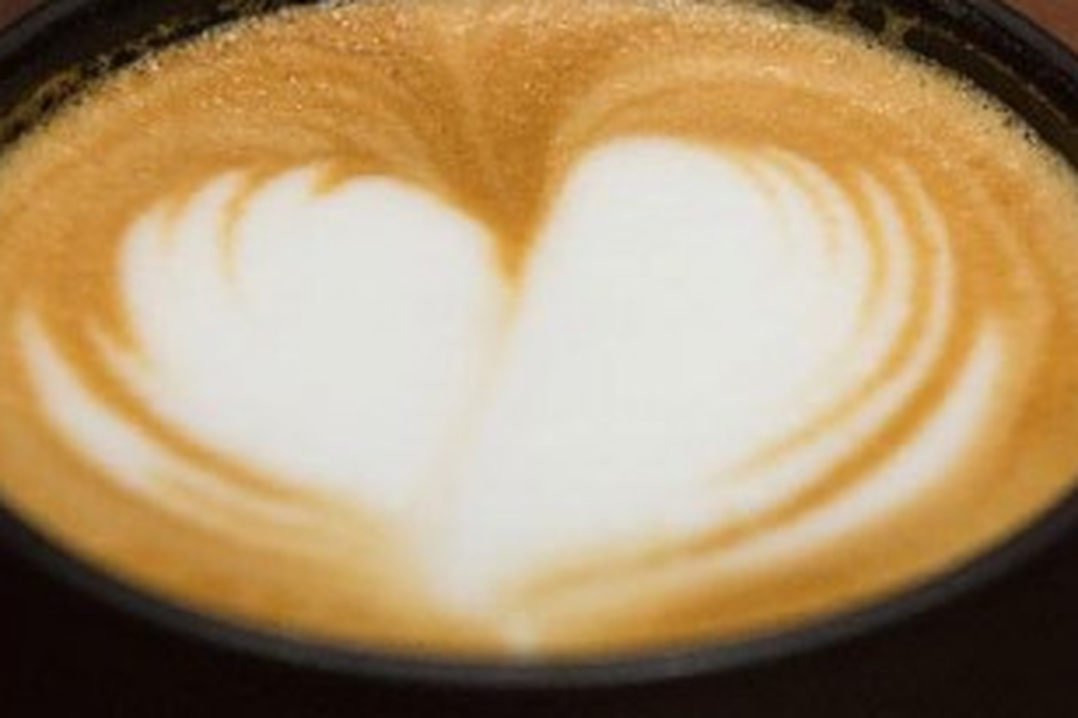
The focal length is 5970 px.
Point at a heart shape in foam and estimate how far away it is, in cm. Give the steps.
Pixel: (540, 362)
Edges: (36, 376), (995, 355)
Apparent span = √((995 - 36)² + (376 - 355)²) = 959 px
True span ≈ 6.8 cm
Depth = focal length × true span / apparent span = 5970 × 6.8 / 959 = 42.3 cm
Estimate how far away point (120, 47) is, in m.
0.443
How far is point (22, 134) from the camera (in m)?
0.437
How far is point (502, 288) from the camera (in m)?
0.435
